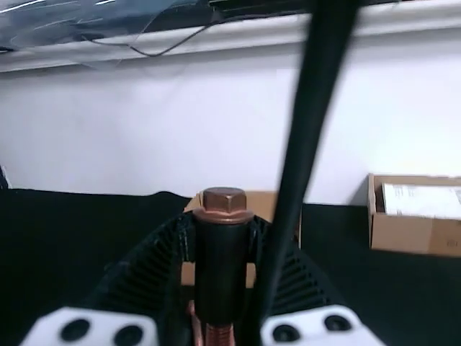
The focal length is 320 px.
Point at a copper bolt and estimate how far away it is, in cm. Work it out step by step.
Position in the image: (225, 203)
Opposite edges: (223, 187), (223, 223)
Apparent size = 223 − 187 = 36 px
True size ≈ 1.3 cm
Depth = focal length × true size / apparent size = 320 × 1.3 / 36 = 11.6 cm
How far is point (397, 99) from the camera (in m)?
0.420
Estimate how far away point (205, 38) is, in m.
0.424
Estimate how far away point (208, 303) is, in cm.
11.7
